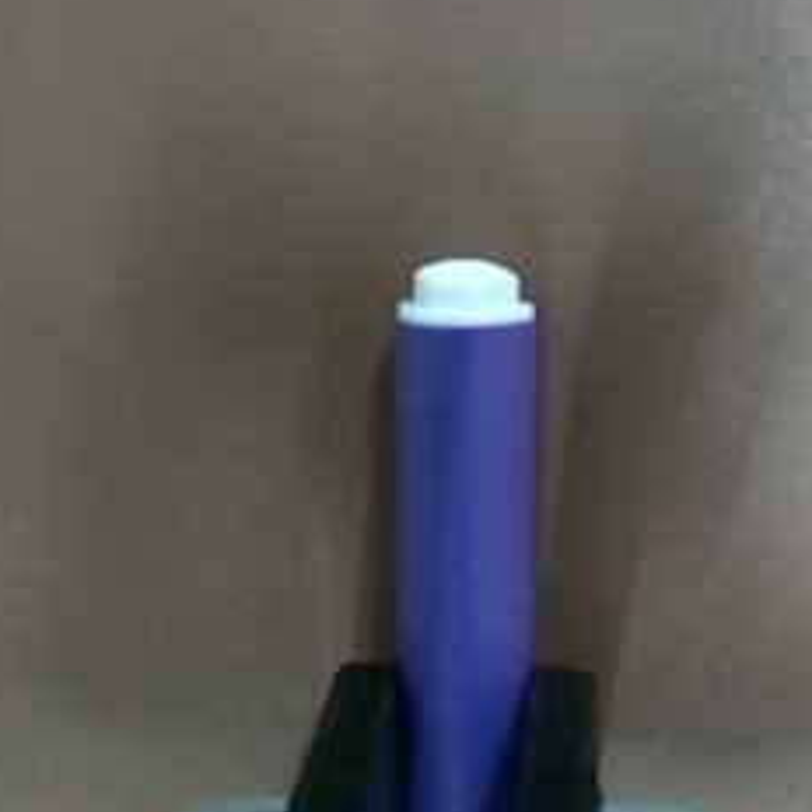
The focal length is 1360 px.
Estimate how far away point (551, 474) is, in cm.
15.2
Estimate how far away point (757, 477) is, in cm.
15.0
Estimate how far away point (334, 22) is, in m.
0.151
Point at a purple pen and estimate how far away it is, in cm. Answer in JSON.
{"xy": [470, 362], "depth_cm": 13.7}
